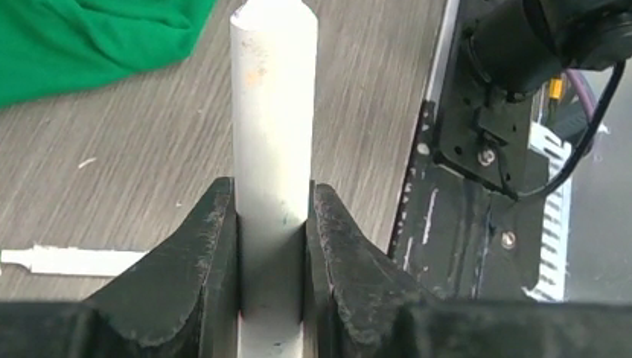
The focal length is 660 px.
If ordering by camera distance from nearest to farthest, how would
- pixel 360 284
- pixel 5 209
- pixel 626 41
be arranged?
pixel 360 284 → pixel 5 209 → pixel 626 41

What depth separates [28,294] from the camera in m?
0.295

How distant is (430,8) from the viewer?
480 mm

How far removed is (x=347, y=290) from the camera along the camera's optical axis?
87 mm

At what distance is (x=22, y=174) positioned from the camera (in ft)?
1.014

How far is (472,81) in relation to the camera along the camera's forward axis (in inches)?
18.12

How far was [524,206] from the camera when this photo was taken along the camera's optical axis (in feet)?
1.492

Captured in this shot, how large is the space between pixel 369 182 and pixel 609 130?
0.773ft

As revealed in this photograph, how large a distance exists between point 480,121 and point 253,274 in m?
0.349

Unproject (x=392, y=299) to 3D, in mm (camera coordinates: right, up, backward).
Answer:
(9, -15, -85)

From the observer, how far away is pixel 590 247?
1.546 ft

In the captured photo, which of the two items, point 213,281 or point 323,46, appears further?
point 323,46

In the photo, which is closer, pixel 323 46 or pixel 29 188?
pixel 29 188

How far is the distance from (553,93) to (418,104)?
0.134 meters

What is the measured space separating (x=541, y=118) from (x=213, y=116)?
25.8cm

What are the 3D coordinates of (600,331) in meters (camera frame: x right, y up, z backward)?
(0.015, -0.008, -0.036)

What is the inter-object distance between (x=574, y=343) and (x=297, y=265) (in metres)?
0.090

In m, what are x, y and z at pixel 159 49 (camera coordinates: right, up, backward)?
(-0.083, 0.069, -0.341)

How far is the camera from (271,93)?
9.9cm

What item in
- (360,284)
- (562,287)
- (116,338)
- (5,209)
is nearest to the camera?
(116,338)

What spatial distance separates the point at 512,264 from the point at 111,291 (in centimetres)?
38.1

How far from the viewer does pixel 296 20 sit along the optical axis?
93 mm

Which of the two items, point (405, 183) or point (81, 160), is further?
point (405, 183)
